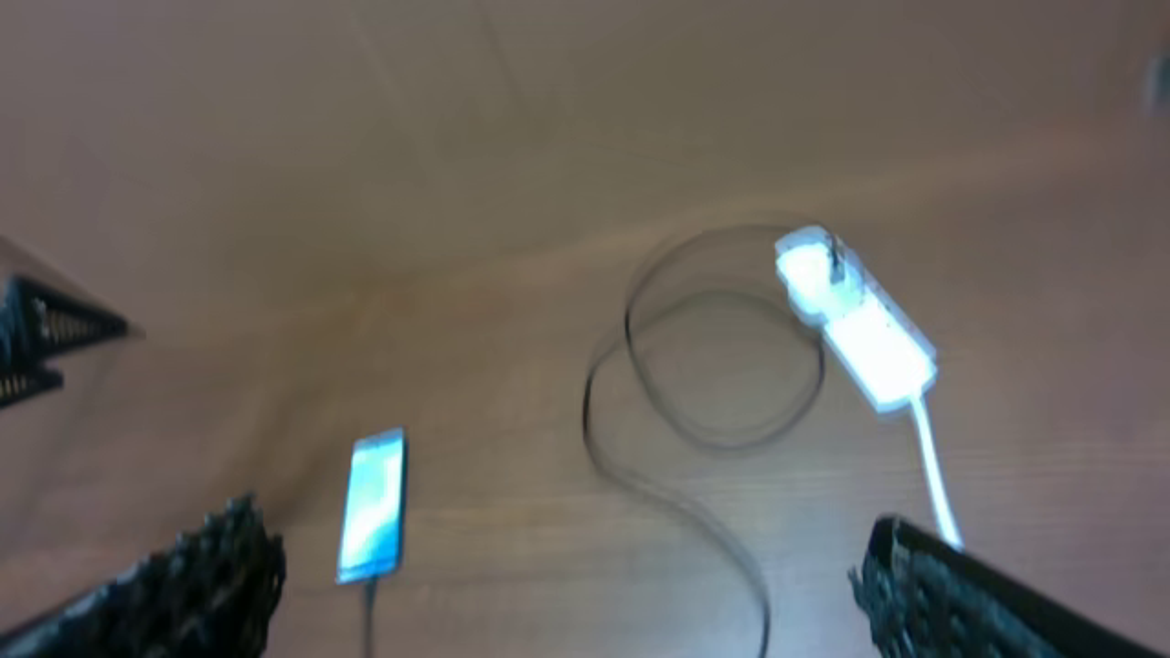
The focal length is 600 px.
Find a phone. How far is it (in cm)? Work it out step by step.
Pixel: (372, 530)
Edge pixels: (367, 578), (378, 436)
Apparent span = sqrt((378 - 367)^2 + (578 - 436)^2) = 142 px
True span ≈ 17.2 cm
Distance from the camera = focal length * true span / apparent span = 600 * 17.2 / 142 = 72.7 cm
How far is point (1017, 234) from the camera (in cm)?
61.4
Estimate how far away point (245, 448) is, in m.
0.817
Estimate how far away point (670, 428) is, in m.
0.621
